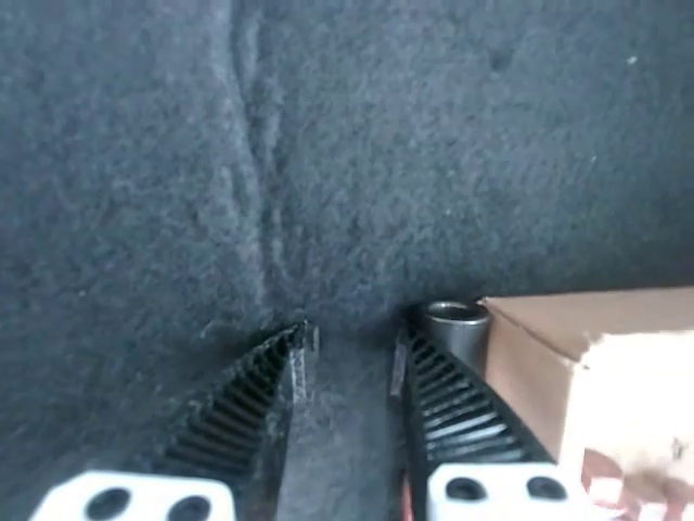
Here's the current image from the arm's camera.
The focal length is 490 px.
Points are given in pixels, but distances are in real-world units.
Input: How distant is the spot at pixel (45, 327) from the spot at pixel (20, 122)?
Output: 4.3 cm
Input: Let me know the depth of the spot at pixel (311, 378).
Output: 13.1 cm
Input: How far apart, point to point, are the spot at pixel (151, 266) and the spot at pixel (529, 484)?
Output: 8.7 cm
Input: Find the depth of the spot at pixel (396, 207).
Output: 12.6 cm
